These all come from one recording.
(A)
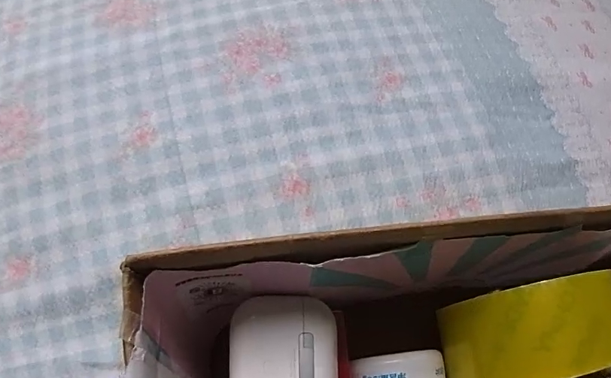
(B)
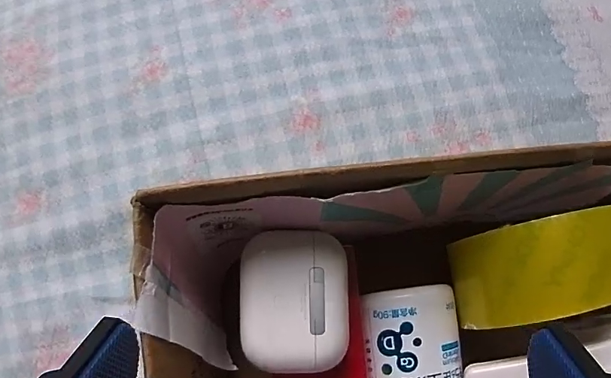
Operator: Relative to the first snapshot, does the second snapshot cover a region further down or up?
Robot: down
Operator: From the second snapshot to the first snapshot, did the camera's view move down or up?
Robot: up
